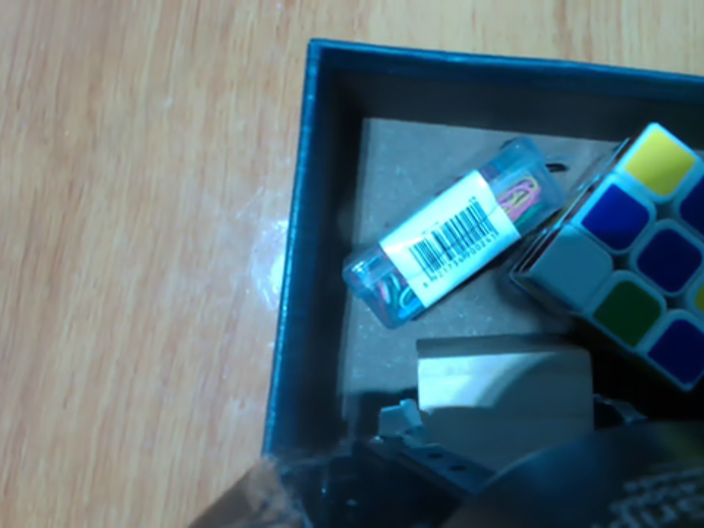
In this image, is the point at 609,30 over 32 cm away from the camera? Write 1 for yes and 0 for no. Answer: 0
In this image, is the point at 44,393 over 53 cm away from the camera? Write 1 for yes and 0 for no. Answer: 0
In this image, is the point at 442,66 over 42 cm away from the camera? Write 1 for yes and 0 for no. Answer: 0
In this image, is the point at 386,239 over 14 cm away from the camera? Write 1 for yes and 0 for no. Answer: 1
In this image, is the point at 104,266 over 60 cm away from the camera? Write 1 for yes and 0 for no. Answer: 0
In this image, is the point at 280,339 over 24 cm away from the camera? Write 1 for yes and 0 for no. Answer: 0
